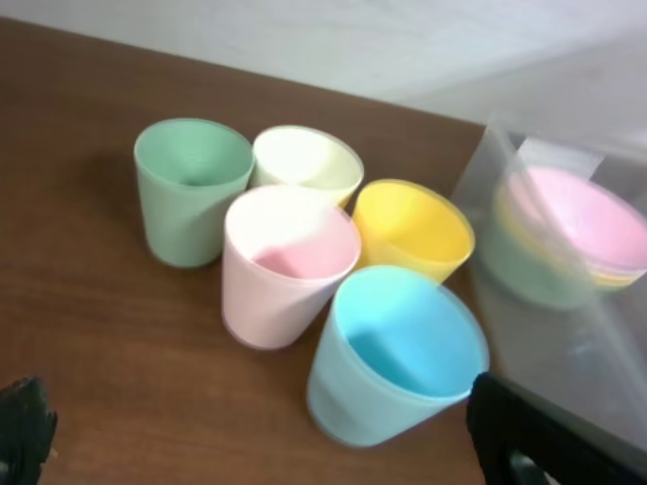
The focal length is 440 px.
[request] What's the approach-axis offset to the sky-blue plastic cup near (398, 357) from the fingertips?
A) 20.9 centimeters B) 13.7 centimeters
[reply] B
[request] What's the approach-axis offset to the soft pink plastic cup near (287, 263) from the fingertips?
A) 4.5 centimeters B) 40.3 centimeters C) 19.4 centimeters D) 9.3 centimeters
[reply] C
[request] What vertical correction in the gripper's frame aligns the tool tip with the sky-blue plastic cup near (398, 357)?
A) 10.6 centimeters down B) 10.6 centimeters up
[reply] A
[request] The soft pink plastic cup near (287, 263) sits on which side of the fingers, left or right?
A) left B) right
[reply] B
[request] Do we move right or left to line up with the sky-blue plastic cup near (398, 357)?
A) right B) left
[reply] A
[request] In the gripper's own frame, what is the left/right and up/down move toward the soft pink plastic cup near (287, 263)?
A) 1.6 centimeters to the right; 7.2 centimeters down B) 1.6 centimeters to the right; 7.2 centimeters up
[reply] A
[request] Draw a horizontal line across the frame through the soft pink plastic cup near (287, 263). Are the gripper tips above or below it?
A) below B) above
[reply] A
